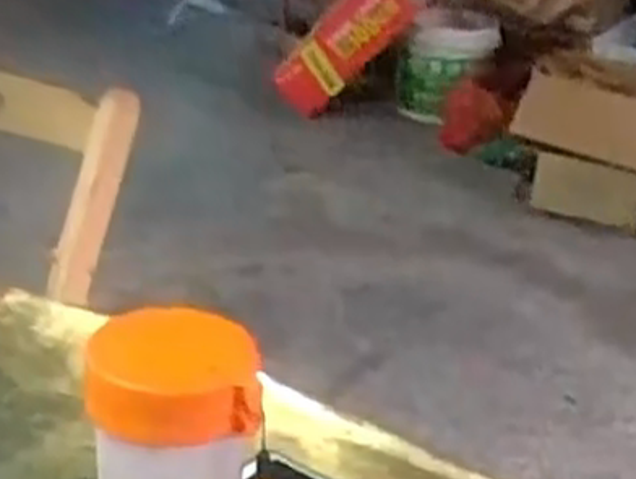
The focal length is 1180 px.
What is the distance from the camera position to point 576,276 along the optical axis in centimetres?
242.6

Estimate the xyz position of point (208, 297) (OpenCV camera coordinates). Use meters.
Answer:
(-0.193, 0.104, 2.084)

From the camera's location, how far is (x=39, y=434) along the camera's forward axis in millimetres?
651

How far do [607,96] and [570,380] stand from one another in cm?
83.4

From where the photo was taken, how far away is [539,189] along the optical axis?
101.19 inches

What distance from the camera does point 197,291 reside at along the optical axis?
6.756ft

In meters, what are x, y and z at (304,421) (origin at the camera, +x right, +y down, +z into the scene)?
(-0.008, 0.103, 0.666)

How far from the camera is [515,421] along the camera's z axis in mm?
1903

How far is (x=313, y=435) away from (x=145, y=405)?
0.720ft

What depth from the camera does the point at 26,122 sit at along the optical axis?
128.2cm

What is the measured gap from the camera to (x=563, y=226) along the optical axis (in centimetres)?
259.5

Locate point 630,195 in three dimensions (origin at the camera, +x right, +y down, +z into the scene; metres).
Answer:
(0.697, -0.097, 2.609)

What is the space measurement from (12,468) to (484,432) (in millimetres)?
1347

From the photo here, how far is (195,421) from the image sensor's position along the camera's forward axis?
0.463 meters

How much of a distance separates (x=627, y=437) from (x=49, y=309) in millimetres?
1324

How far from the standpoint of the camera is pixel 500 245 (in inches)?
97.63

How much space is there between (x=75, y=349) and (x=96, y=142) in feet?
1.579
